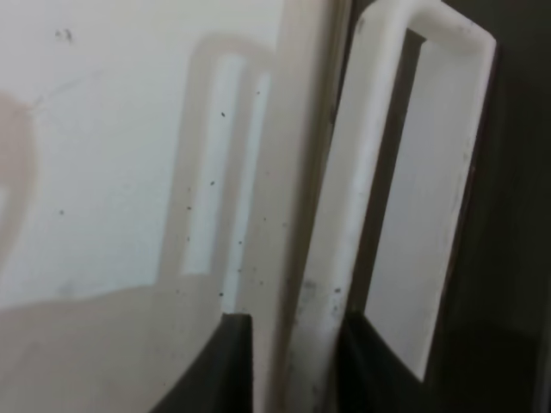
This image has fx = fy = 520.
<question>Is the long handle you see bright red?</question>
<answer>No, the long handle is a pale whitish-grey colour.</answer>
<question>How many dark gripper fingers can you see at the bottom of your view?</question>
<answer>Two gripper fingers.</answer>
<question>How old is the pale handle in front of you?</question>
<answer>Can't tell from the photo.</answer>
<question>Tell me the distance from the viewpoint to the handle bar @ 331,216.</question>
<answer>The depth is 10.4 cm.</answer>
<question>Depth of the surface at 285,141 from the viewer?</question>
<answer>14.7 cm.</answer>
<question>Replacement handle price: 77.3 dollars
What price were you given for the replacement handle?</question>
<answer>The replacement handle's price is 77.3 dollars.</answer>
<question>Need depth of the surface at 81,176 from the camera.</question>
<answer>The camera is 11.5 cm from the surface at 81,176.</answer>
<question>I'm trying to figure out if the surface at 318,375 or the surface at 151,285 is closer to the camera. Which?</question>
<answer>The nearer one is the surface at 318,375.</answer>
